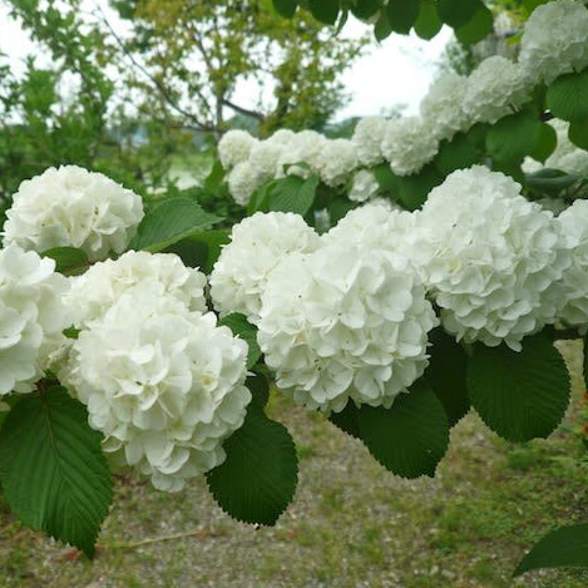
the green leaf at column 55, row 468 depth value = 0.32 metres
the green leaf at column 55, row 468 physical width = 0.04 metres
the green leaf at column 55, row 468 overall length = 0.07 metres
